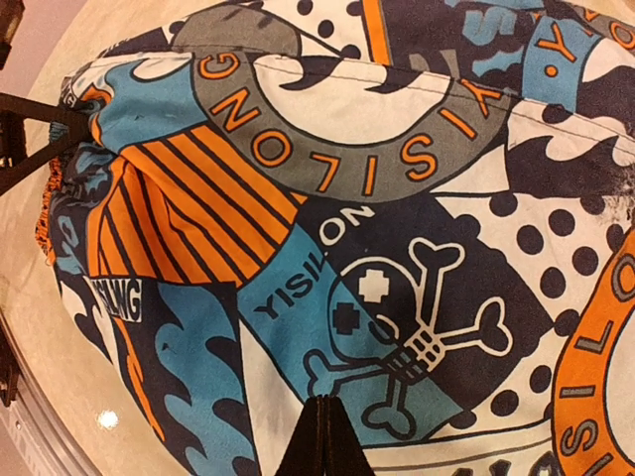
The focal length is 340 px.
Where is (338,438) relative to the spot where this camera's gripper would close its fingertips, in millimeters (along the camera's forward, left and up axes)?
(-25, -3, 6)

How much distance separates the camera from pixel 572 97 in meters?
0.11

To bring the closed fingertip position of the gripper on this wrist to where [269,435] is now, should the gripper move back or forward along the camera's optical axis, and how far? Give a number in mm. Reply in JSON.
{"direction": "forward", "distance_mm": 29}

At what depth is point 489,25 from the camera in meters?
0.12

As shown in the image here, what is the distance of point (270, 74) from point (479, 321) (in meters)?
0.14

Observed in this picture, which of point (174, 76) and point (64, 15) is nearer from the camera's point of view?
point (174, 76)

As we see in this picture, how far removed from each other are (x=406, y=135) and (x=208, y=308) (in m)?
0.11

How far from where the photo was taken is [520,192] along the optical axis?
0.402 feet

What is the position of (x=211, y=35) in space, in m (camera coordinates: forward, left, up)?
(0.148, 0.056, 0.104)

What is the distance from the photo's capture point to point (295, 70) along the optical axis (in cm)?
14.8

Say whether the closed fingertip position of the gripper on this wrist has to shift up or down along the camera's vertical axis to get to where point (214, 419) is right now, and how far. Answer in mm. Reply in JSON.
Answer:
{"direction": "down", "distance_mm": 25}

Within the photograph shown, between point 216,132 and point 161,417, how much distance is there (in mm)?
137

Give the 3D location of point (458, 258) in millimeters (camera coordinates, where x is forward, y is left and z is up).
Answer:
(125, -55, -8)

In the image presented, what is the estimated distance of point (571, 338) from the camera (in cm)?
10.5

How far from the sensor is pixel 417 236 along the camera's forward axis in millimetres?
133

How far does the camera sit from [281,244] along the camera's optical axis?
147mm

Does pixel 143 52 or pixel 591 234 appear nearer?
pixel 591 234

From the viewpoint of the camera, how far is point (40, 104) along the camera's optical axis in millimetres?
147

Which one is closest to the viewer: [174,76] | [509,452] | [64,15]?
[509,452]

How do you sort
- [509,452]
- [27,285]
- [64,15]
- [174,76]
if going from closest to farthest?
[509,452], [174,76], [27,285], [64,15]

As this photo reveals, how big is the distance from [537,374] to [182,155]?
0.18m

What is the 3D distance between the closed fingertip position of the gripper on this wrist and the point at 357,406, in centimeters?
3.9

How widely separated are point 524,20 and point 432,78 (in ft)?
0.19

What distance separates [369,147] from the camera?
0.469ft

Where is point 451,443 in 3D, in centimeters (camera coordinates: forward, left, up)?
(11.4, -5.5, -8.5)

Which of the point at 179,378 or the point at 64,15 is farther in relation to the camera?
the point at 64,15

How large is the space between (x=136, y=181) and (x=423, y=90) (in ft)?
0.46
